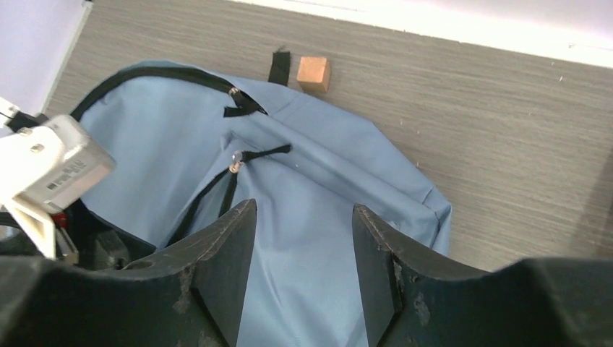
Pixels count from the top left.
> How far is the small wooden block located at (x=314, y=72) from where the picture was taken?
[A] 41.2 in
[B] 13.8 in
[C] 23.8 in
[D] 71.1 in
B
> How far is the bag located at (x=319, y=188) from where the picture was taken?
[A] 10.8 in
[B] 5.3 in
A
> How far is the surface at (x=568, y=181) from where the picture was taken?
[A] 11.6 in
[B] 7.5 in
A
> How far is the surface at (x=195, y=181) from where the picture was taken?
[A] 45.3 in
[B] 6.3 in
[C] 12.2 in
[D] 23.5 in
C
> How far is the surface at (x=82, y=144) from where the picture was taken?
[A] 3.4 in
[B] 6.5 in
B
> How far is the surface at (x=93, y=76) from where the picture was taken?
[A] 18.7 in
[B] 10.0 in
A
